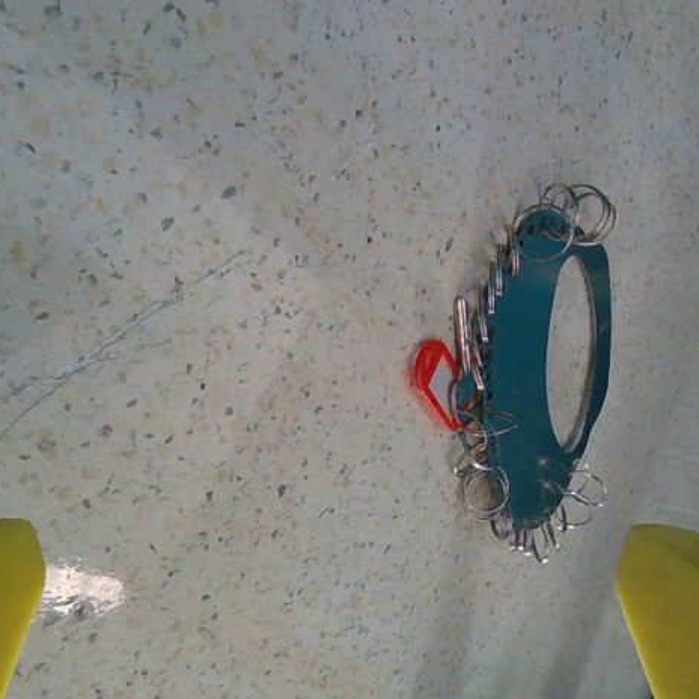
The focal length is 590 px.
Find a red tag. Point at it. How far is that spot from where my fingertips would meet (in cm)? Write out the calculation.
Where the fingertips would meet: at (327, 552), depth ~ 9.3 cm
Red tag: at (434, 368), depth ~ 22.1 cm
Ahead = object depth - fingertip depth = 22.1 - 9.3 = 12.8 cm
Right of the fingertips ~ 4.2 cm
Down from the fingertips ~ -2.2 cm
Straight-line distance = sqrt(ahead**2 + right**2 + down**2) = sqrt(12.8**2 + 4.2**2 + (-2.2)**2) = 13.6 cm
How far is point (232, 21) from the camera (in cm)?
13.9
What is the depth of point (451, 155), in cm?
20.3
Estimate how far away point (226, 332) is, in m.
0.16
